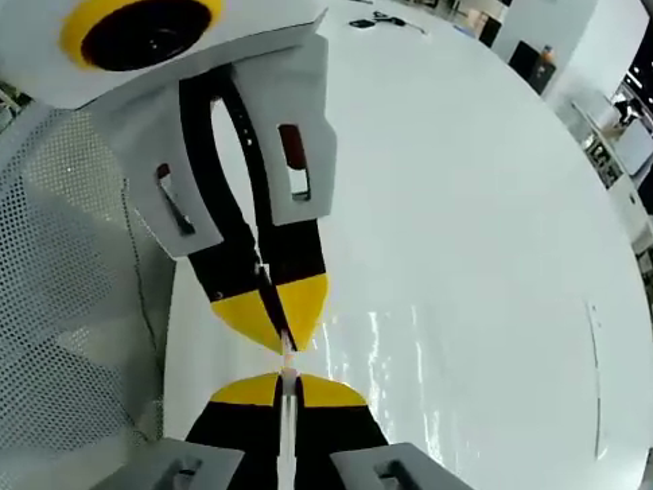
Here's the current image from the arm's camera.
(1) From the camera's point of view, is pixel (194, 378) more than 10 centimeters away? Reply YES or NO.
Solution: YES.
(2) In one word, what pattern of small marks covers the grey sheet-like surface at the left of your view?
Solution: Dotted
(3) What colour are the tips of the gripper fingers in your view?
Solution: Yellow
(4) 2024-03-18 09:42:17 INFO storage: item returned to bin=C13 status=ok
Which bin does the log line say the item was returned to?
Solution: The item was returned to bin C13.
(5) What's the front-to-back distance from pixel (490, 312) to the white table @ (474, 189), relative to the camera?
Solution: 9.0 centimeters.
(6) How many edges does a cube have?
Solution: Twelve edges
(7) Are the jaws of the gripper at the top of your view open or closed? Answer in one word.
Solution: Closed
